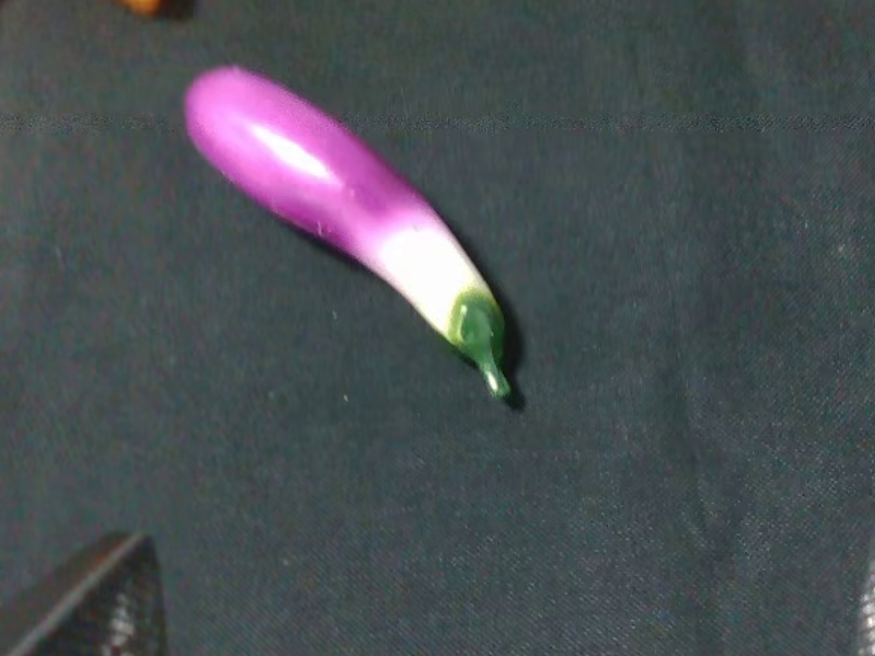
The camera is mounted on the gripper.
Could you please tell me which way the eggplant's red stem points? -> The stem is green, and it points toward the lower right.
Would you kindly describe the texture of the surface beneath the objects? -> It looks like a dark woven fabric with a fine weave and a few faint creases.
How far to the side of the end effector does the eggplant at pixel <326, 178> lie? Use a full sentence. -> For the fingers to line up with the eggplant at pixel <326, 178>, the hand should shift 5.8 centimetres to the left.
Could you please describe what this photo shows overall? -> A shiny toy-like eggplant lies on a dark cloth, with its purple body fading to white near a green cap and stem. Part of a dark gripper finger shows at the lower left, with a sliver of another object at the lower right edge. A small piece of something orange is cut off at the top left.
